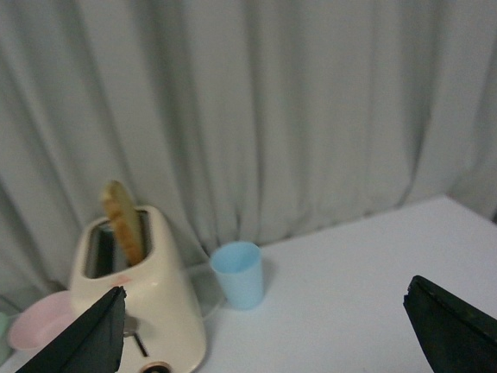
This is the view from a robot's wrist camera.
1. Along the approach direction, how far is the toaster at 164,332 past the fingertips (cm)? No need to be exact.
20 cm.
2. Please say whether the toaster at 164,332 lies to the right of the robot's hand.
No.
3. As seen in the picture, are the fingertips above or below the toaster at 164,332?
Above.
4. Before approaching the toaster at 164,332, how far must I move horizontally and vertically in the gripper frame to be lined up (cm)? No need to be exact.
Left by 8 cm, down by 25 cm.
